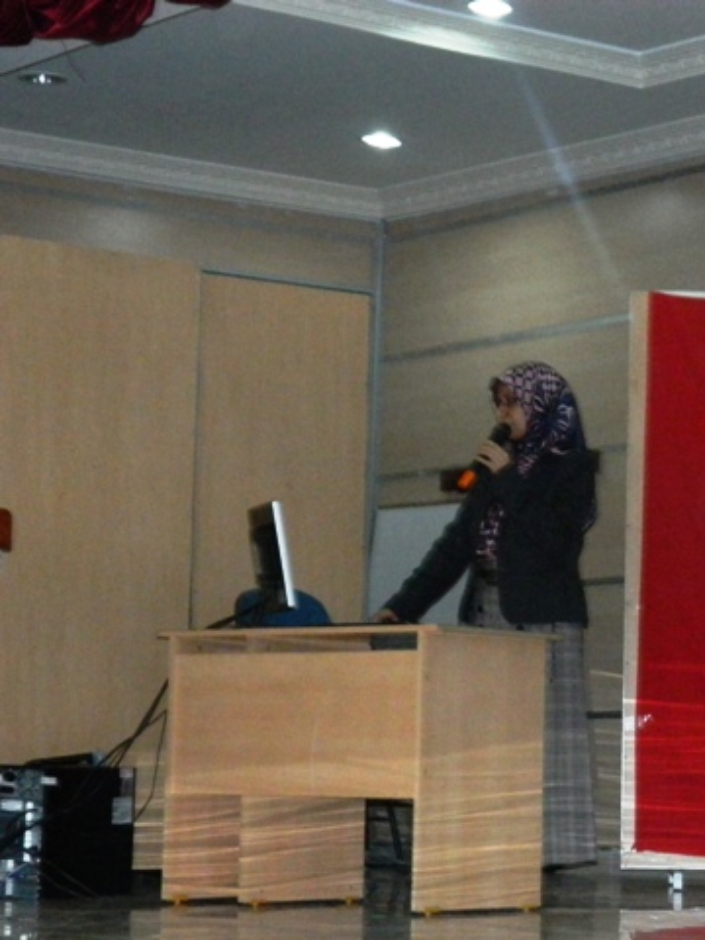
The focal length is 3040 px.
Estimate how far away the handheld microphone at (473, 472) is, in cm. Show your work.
Edge pixels: (509, 426), (460, 491)
Real size parallel to the image plane ≈ 24.3 cm
Size in the image = sqrt((509 - 460)^2 + (491 - 426)^2) = 81 px
Distance from the camera = focal length * real size / size in the image = 3040 * 24.3 / 81 = 912.0 cm
